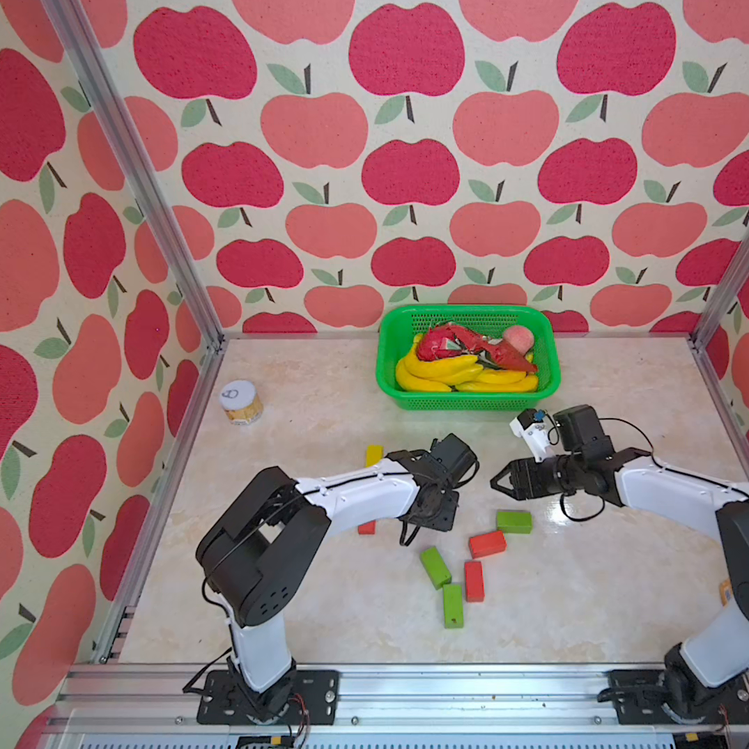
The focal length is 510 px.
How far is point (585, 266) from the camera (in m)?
1.13
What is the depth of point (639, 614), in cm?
83.8
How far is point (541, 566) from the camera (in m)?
0.89
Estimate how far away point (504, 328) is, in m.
1.19
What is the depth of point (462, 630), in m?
0.82
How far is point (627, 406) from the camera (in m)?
1.10
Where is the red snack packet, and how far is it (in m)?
(439, 342), 1.104 m
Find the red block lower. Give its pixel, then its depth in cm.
(474, 570), 86.3 cm
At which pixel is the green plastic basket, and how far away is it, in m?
(398, 325), 1.153 m
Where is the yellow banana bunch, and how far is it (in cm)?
(467, 374), 104.9 cm
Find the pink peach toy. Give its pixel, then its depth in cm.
(522, 337), 113.5 cm
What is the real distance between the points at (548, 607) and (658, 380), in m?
0.58
